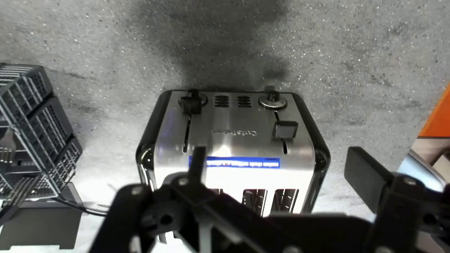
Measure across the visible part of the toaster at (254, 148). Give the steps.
Physical size ~ 27.2 cm
Opposite edges: (148, 123), (329, 166)
Size in the image = sqrt((329 - 148)**2 + (166 - 123)**2) = 186 px
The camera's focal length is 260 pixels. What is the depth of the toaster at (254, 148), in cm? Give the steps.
Depth = focal length * physical size / size in the image = 260 * 27.2 / 186 = 38.0 cm
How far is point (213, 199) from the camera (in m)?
0.096
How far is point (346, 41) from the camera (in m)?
0.449
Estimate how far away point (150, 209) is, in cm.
10.6
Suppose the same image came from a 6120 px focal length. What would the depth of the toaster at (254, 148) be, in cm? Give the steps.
Depth = focal length * physical size / size in the image = 6120 * 27.2 / 186 = 895.0 cm
